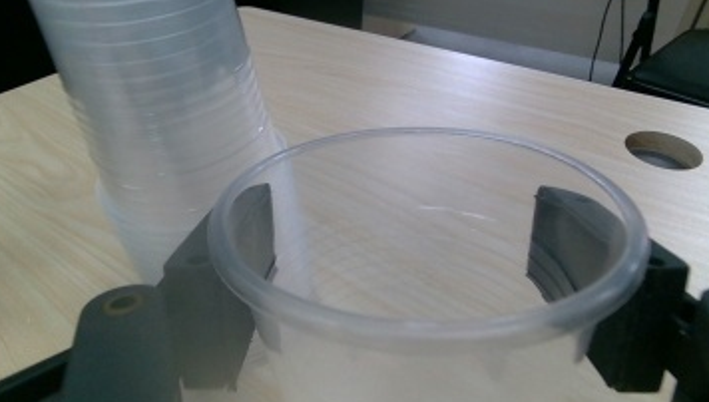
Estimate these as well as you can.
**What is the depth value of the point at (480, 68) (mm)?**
425 millimetres

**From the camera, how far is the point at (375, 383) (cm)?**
6.3 centimetres

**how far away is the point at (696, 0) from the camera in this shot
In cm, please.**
114.3 centimetres

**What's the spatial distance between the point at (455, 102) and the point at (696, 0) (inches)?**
48.7 inches

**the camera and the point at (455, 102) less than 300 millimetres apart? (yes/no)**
No

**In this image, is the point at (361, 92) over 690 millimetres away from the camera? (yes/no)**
No

